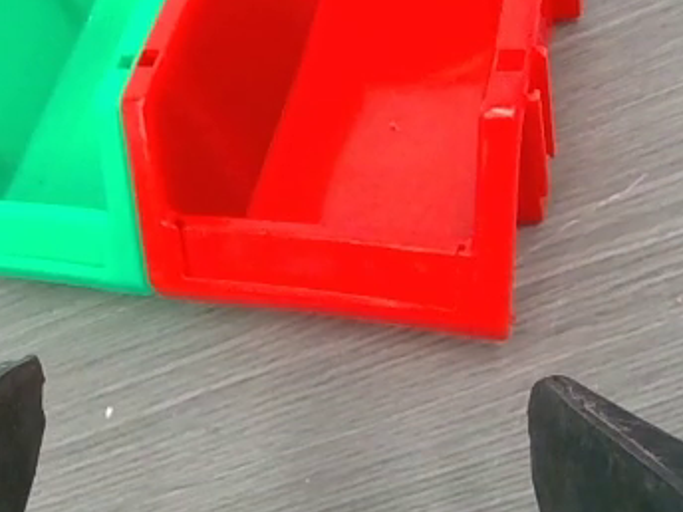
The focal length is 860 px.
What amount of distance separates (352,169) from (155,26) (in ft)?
0.292

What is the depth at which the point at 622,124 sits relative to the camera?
0.303 m

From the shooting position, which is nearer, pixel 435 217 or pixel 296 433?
pixel 296 433

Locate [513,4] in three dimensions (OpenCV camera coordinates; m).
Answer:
(0.046, -0.068, 0.238)

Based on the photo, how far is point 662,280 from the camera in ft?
0.887

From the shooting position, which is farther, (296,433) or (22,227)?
(22,227)

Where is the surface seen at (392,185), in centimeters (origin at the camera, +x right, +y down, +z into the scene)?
(1.8, -2.5, 31.4)

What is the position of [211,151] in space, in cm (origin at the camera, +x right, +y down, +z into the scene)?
(-4.5, -3.6, 29.7)

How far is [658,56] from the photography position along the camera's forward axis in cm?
31.3

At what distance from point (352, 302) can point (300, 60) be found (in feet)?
0.443

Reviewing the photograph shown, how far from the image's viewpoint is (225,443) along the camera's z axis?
284 mm

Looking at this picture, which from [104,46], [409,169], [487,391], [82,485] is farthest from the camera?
[104,46]

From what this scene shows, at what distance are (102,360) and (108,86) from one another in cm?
10.4

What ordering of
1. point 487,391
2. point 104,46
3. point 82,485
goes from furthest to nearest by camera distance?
point 104,46 → point 82,485 → point 487,391

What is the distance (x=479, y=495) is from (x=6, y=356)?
19.0 cm

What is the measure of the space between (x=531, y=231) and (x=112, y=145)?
0.140 m

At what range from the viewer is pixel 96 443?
0.977ft

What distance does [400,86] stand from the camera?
336mm

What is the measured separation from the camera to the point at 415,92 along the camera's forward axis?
0.332m

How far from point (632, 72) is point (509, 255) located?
11.6 centimetres

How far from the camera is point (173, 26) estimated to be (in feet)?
0.895

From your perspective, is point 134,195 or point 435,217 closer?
point 134,195

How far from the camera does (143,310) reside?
320 millimetres
